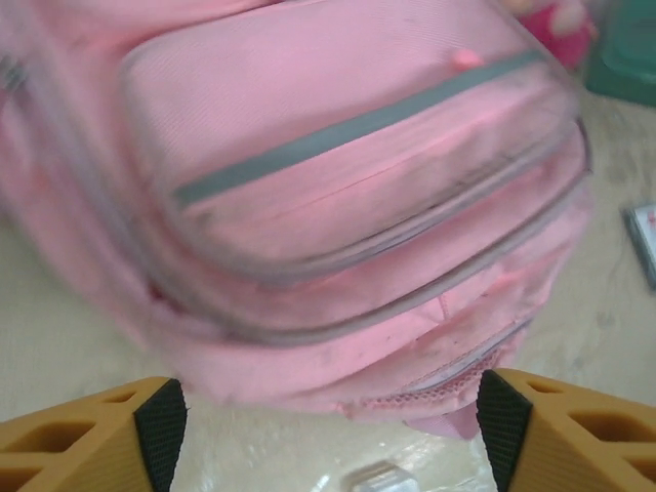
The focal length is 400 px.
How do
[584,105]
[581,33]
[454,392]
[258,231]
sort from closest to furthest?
[258,231] → [454,392] → [581,33] → [584,105]

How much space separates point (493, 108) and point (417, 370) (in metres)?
0.138

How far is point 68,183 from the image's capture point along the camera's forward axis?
18.6 centimetres

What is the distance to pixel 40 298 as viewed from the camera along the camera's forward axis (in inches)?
8.63

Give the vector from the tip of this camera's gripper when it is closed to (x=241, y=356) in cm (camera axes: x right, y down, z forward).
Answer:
(-3.9, 1.4, 8.4)

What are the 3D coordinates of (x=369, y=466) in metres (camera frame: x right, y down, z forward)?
(0.029, 0.144, 0.261)

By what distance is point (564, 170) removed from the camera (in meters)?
0.211

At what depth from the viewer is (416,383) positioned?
205 mm

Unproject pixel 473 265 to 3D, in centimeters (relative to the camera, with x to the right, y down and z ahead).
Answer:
(7.2, 1.0, 19.6)

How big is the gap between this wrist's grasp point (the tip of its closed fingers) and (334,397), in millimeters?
110

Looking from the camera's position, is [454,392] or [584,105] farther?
[584,105]

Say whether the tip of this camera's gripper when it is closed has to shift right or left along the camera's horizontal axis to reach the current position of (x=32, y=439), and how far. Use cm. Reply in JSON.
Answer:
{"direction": "left", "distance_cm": 5.1}

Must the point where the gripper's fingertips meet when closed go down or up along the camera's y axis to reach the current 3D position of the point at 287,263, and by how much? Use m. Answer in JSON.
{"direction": "up", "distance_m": 0.027}

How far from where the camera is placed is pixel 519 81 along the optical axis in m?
0.209

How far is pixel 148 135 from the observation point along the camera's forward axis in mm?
184

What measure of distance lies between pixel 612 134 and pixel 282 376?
47.0cm

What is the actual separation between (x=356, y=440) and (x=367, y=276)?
0.452 feet

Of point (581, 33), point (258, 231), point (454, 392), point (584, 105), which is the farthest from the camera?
point (584, 105)

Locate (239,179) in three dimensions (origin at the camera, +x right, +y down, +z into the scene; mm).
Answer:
(-36, -28, 172)

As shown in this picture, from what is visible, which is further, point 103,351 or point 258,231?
point 103,351

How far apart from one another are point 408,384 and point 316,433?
0.085 m

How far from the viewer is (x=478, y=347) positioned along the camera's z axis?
0.712 feet

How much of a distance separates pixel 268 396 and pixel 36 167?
0.151m

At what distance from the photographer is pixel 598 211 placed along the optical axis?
40.5cm

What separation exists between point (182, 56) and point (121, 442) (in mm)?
185

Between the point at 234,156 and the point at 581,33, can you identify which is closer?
the point at 234,156

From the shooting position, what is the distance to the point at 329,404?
20.0 centimetres
